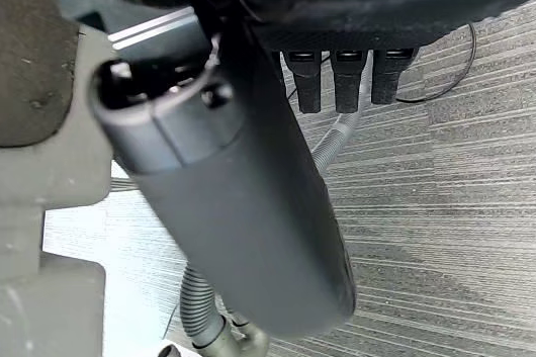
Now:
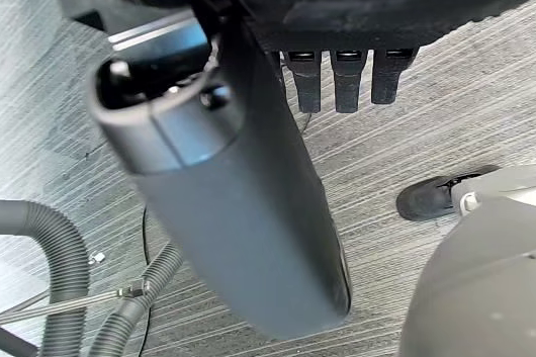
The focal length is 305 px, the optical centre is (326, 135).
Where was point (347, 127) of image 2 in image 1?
[511, 96]
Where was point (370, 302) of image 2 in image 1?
[483, 287]
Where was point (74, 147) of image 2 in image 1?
hidden
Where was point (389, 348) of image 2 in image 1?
[492, 338]
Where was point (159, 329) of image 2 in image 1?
hidden
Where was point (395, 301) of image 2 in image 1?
[515, 297]
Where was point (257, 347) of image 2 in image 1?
hidden
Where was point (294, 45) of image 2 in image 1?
on the gripper
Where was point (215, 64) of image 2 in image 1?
on the gripper
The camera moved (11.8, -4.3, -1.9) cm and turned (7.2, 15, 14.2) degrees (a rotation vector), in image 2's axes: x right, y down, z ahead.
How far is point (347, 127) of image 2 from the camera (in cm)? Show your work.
In image 1: (511, 96)
Lens distortion: small
With the camera's turn undone = (511, 96) rotated by (-7.2, -15, -14.2) degrees = (405, 107)
Disparity in x = 405 - 347 = 58 px
Pixels from centre = 405 - 326 = 79 px
Depth = (focal length × move right - pixels from centre × move ahead) / disparity = (305 × 11.8 - 79 × (-1.9)) / 58 = (3599 - (-150.1)) / 58 = 3749.1 / 58 = 64.6 cm
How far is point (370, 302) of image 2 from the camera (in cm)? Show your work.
In image 1: (483, 287)
Lens distortion: small
With the camera's turn undone = (483, 287) rotated by (-7.2, -15, -14.2) degrees = (433, 285)
Disparity in x = 433 - 370 = 63 px
Pixels from centre = 433 - 326 = 107 px
Depth = (focal length × move right - pixels from centre × move ahead) / disparity = (305 × 11.8 - 107 × (-1.9)) / 63 = (3599 - (-203.3)) / 63 = 3802.3 / 63 = 60.4 cm
